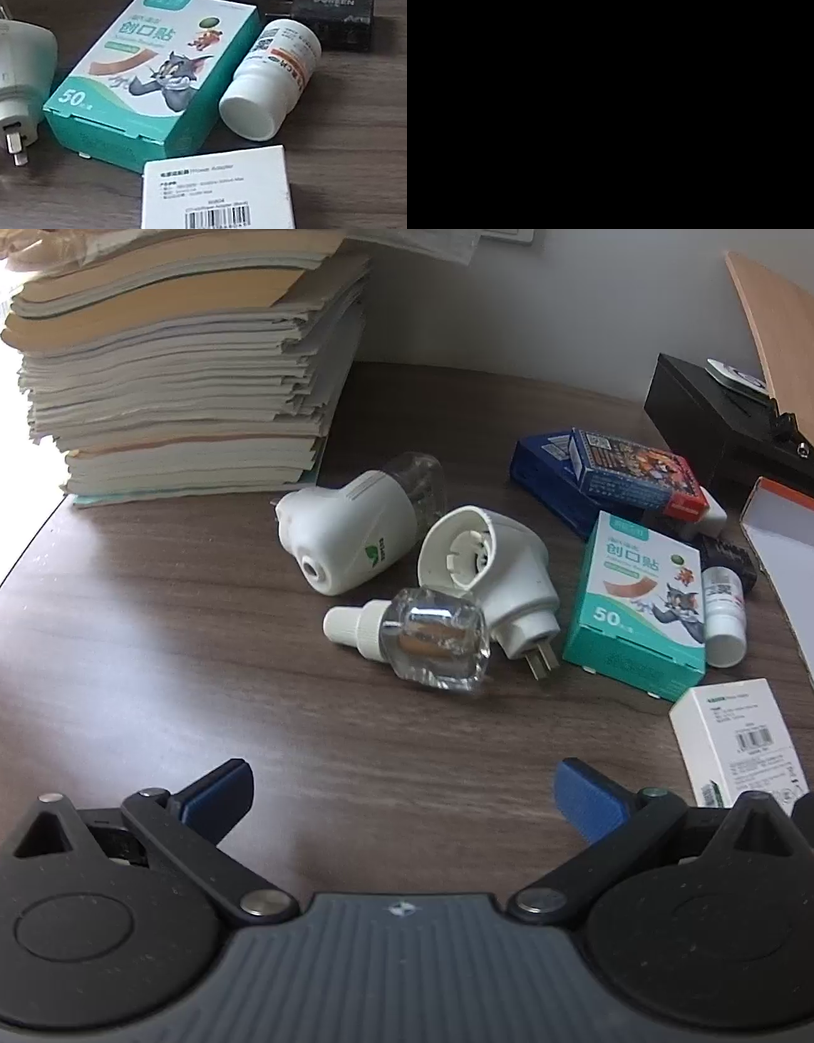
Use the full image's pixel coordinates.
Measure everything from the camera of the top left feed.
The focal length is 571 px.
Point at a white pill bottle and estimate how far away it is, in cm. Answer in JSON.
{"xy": [272, 89], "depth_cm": 25.1}
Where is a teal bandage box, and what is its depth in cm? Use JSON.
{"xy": [154, 77], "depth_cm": 25.7}
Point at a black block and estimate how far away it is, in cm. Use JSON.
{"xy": [336, 17], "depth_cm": 29.3}
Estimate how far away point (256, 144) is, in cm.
26.6
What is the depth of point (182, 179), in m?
0.23
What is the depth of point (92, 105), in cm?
24.8
